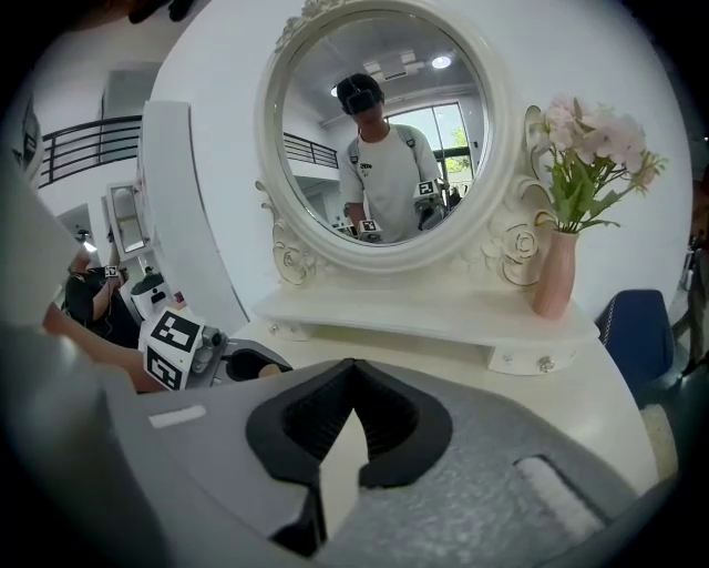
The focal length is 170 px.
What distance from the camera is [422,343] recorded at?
0.318m

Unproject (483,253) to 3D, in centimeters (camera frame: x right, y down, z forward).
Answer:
(22.6, -4.8, 25.0)

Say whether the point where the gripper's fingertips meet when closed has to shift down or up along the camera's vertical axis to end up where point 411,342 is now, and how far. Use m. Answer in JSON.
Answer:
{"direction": "down", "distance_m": 0.075}

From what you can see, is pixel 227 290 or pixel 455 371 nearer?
pixel 455 371

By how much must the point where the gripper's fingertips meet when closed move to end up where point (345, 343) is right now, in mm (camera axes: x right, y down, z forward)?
(-15, 91, 267)

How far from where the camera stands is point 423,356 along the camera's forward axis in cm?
28.9

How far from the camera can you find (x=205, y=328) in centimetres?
17.8

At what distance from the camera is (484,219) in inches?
8.68

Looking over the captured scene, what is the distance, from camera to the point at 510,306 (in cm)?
22.1

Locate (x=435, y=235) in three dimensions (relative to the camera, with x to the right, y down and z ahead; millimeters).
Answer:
(143, -80, 273)

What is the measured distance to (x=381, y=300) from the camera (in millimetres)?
340

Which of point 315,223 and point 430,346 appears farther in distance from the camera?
point 315,223

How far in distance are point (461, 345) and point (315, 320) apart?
295 millimetres

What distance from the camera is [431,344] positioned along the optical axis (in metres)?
0.309

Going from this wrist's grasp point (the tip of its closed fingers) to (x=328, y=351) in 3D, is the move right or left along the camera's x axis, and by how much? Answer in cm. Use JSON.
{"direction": "left", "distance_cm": 5.2}

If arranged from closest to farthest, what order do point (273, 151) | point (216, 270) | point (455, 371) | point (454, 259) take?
point (455, 371) → point (454, 259) → point (273, 151) → point (216, 270)

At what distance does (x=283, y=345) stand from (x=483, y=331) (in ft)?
1.435

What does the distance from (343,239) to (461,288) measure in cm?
27.2

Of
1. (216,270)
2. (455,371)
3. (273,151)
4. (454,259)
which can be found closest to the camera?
(455,371)

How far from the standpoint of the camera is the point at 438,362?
0.269 m

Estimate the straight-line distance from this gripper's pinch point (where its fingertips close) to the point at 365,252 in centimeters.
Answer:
26.1

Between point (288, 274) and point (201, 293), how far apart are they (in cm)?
59.9

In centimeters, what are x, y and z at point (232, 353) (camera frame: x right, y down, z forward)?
(-17.3, 10.2, 19.6)

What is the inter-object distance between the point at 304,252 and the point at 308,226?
0.076 meters

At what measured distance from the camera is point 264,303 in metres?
0.450

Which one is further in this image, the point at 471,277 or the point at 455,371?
the point at 471,277

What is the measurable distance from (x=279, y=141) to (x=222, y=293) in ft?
2.567
